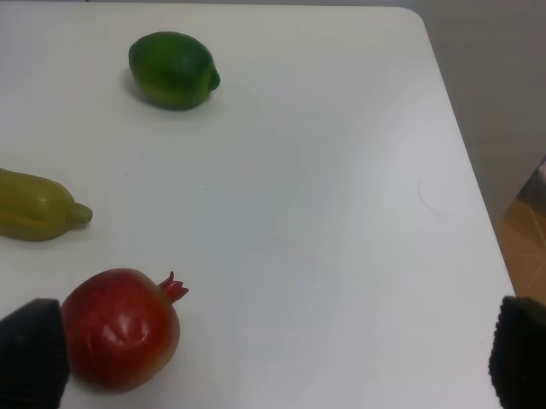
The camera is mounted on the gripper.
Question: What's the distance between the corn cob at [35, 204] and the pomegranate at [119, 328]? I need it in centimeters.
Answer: roughly 16.0 centimeters

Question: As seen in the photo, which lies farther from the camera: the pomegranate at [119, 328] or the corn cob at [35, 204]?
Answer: the corn cob

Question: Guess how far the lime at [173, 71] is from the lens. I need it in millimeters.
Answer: roughly 487 millimeters

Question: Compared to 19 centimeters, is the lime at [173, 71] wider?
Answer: no

